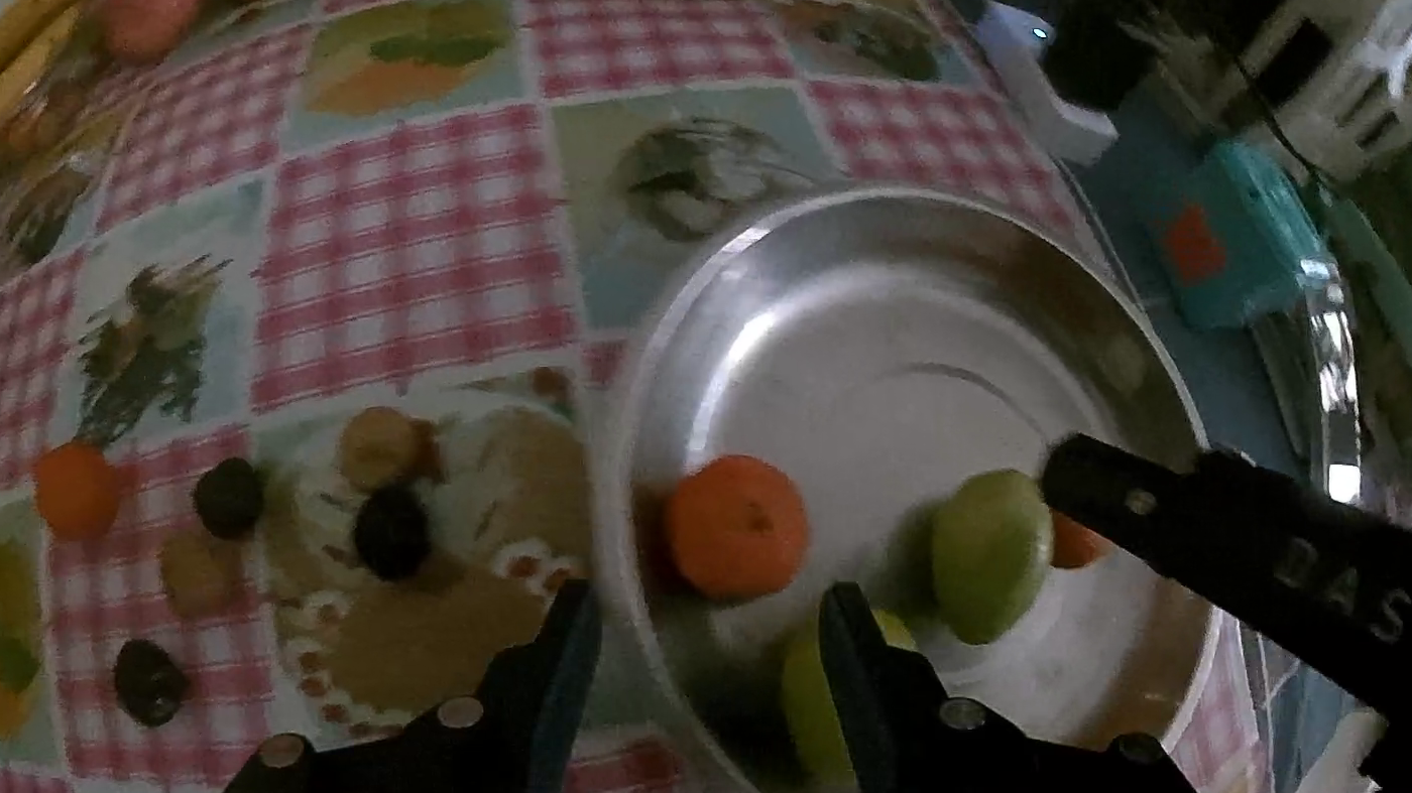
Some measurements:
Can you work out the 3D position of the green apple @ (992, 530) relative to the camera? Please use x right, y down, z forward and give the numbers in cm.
[8.5, 2.9, 16.7]

